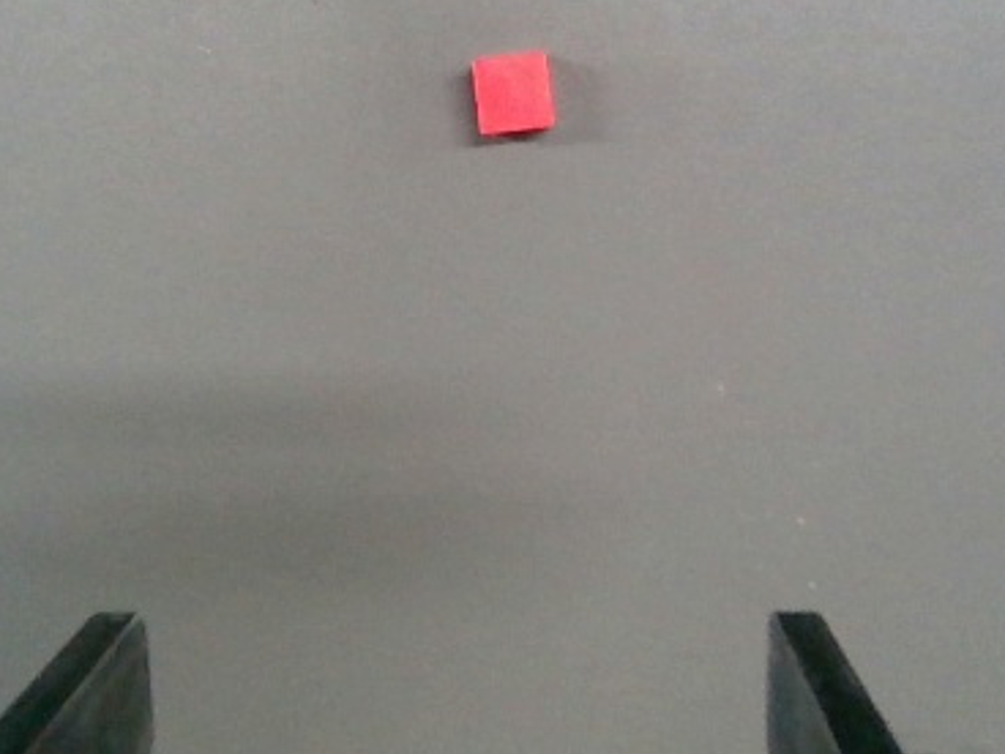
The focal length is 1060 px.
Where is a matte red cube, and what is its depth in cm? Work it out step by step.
Pixel: (514, 94)
Edges: (508, 56), (518, 132)
Size in pixels = sqrt((518 - 508)^2 + (132 - 56)^2) = 77 px
Physical size: about 3.7 cm
Distance = focal length * physical size / size in pixels = 1060 * 3.7 / 77 = 50.9 cm
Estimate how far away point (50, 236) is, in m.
0.557
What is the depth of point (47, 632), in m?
0.591
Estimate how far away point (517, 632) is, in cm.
58.1
